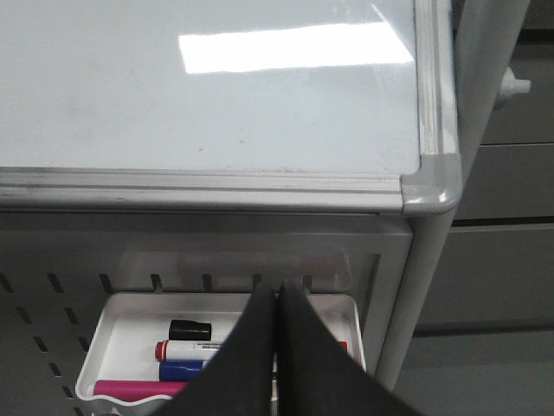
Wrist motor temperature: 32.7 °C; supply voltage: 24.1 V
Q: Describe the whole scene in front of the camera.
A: A glossy white board with a metallic frame fills the upper part of the view and reflects a bright light. Below it, a white tray holding what look like markers sits against a grey panel with rows of slots. A dark, blurry shape, probably the gripper, covers part of the tray.
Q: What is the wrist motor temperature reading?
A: 32.7 °C
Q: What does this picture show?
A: It shows a framed white board above a white tray of marker-like items, with a dark blurry shape in front.
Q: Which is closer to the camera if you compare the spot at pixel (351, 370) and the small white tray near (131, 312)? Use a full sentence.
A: For the spot at pixel (351, 370) versus the small white tray near (131, 312), closer to the camera is the spot at pixel (351, 370).
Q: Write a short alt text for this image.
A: A white tray of colourful markers beneath a shiny framed white board.
